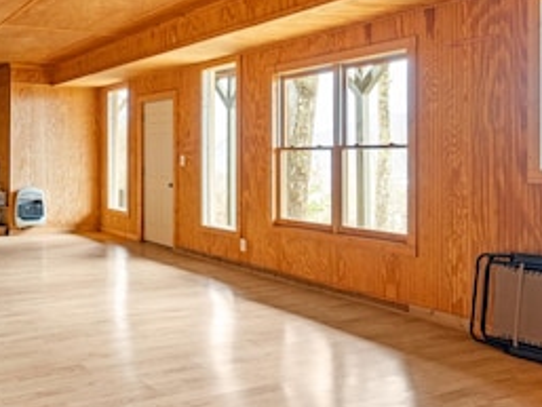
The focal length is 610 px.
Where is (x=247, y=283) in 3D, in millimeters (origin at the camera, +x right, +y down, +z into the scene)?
(-261, 734, 5818)

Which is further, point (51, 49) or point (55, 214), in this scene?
point (55, 214)

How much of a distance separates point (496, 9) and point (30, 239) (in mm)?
6342

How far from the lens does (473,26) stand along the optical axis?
14.7 feet

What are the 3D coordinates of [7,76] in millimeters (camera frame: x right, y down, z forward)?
(-3868, -1867, 8289)

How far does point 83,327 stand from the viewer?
4.08 m

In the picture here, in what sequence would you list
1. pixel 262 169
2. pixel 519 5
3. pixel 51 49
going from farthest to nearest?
pixel 51 49, pixel 262 169, pixel 519 5

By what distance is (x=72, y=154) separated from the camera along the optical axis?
9.00m

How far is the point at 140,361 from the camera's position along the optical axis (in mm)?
3496

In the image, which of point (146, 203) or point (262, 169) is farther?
point (146, 203)

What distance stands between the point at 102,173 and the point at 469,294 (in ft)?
20.1

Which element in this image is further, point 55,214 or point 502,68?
point 55,214

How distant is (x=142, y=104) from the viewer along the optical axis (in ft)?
26.5

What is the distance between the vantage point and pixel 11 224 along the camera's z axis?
27.7 ft

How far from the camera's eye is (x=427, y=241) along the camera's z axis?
4.89 m

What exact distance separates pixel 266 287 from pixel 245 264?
2.87 feet

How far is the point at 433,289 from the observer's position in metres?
4.86

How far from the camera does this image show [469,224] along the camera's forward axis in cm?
462

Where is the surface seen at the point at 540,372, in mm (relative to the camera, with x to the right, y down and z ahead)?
(1409, 913, 3886)

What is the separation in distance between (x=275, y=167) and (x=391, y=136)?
128 centimetres

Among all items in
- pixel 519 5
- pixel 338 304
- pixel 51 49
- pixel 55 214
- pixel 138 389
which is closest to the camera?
pixel 138 389

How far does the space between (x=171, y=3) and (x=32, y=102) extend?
4.11 metres

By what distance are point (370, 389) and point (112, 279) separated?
3092 millimetres
